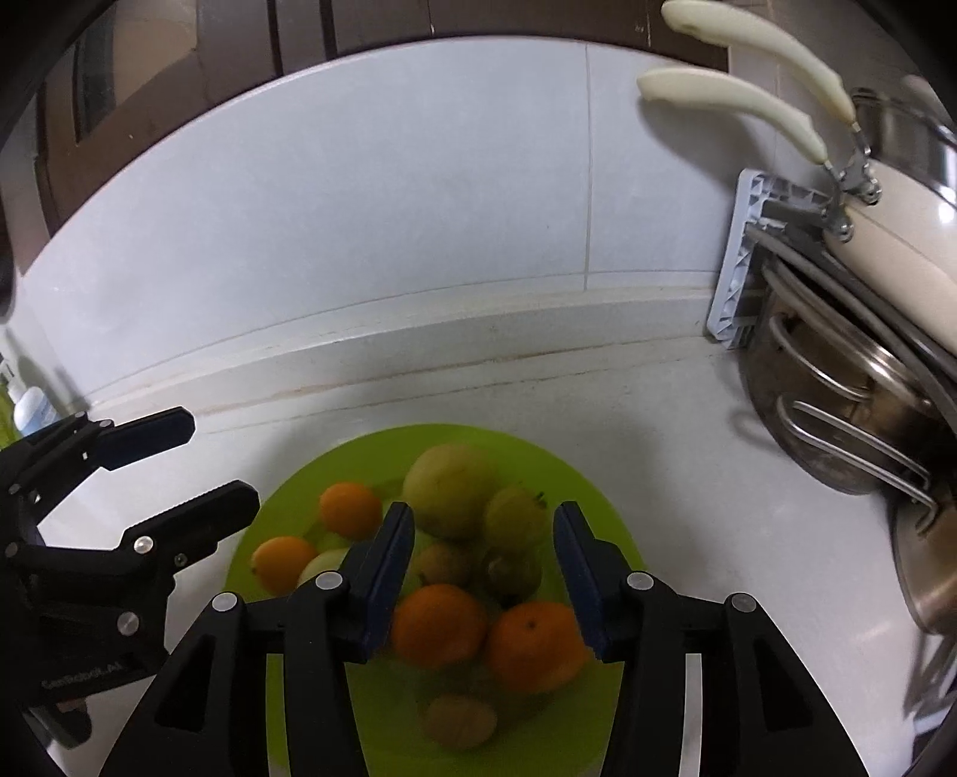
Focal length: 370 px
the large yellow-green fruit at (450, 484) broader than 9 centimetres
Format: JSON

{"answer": false}

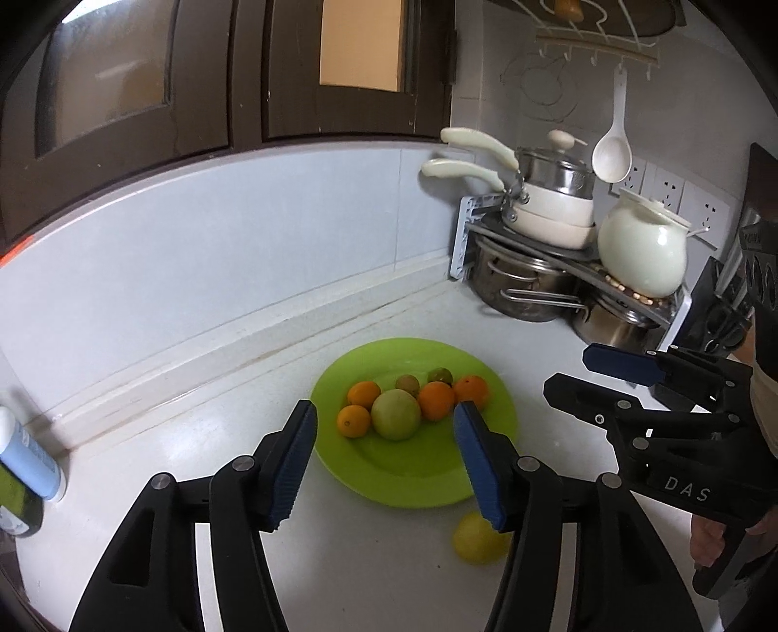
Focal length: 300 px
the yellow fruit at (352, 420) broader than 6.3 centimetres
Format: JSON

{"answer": false}

